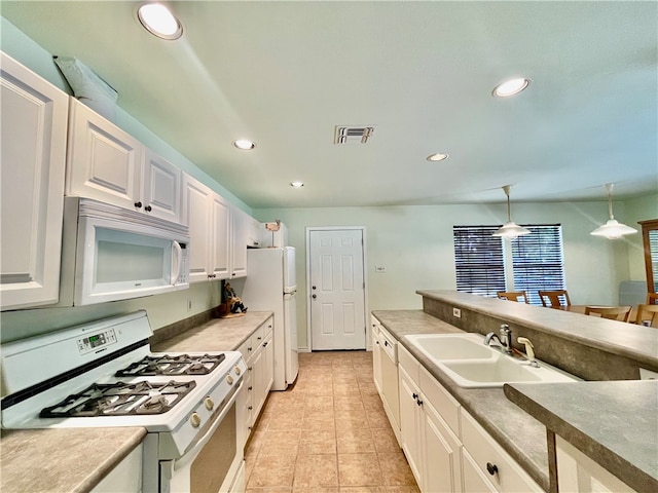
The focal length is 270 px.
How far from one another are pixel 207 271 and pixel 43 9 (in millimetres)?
1572

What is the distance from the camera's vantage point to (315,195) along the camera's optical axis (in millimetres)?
3746

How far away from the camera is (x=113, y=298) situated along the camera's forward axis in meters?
1.10

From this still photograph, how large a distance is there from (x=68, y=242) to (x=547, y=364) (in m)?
2.14

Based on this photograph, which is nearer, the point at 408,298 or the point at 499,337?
the point at 499,337

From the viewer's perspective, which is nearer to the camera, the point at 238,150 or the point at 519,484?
the point at 519,484

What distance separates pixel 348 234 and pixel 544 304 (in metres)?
3.16

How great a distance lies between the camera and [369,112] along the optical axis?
1.69m

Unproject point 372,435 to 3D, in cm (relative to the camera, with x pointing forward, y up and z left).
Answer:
(228, -159, -37)

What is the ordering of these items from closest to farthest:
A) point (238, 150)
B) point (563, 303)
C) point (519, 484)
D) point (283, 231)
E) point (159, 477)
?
point (519, 484)
point (159, 477)
point (238, 150)
point (283, 231)
point (563, 303)

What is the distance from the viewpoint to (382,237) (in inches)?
181

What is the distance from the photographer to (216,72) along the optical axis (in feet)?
4.28

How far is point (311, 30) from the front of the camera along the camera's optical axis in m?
1.09

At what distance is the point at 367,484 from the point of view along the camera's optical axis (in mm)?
1778

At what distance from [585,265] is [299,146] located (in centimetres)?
537

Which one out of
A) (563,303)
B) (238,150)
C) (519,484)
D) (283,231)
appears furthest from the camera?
(563,303)

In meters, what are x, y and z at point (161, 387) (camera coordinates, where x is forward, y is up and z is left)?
(1.21, -0.63, 0.75)

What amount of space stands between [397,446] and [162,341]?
1.99m

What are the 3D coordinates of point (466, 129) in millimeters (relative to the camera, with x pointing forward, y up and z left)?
(1961, 844, -992)

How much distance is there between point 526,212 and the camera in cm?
471

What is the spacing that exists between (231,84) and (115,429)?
5.05 feet

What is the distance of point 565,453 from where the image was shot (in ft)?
1.69

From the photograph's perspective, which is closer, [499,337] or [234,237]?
[499,337]
